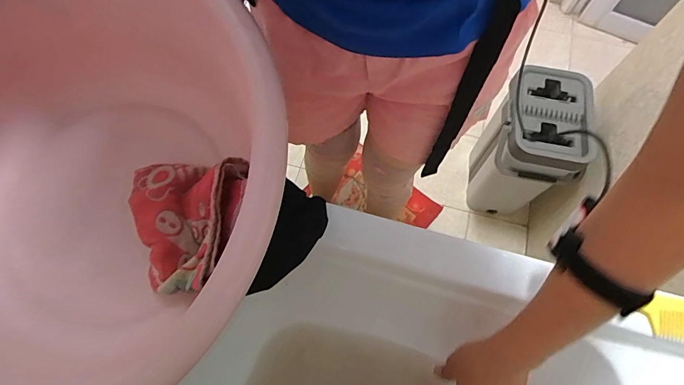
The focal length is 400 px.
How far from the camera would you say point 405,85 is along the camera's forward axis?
525 millimetres

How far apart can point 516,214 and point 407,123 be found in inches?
32.60

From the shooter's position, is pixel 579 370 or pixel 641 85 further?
pixel 641 85

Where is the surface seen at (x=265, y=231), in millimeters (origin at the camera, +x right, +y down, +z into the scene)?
(-46, 23, 238)

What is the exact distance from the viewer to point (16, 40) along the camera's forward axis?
0.38 meters

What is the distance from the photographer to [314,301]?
53.4 cm

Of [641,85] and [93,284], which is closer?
[93,284]

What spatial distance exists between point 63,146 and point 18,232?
0.10 meters

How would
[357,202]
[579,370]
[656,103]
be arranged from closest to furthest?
[579,370]
[656,103]
[357,202]

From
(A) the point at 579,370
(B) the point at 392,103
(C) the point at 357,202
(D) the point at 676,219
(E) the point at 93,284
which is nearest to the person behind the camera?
(D) the point at 676,219

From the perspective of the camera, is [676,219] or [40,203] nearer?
[676,219]

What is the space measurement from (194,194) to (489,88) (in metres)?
0.39

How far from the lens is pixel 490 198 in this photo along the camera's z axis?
48.42 inches

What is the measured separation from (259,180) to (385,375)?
37.8cm

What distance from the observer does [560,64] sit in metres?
1.51

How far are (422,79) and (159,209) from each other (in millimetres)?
341

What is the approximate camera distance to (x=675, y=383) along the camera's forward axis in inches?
16.71

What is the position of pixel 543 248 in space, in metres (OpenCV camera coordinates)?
(0.573, 0.159, 1.135)

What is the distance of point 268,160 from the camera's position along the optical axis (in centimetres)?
24.6

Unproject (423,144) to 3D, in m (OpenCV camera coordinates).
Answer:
(0.127, -0.074, 0.619)

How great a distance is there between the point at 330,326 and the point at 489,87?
1.239ft

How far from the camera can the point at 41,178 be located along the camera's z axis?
1.347 feet

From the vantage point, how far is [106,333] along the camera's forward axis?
1.175 feet
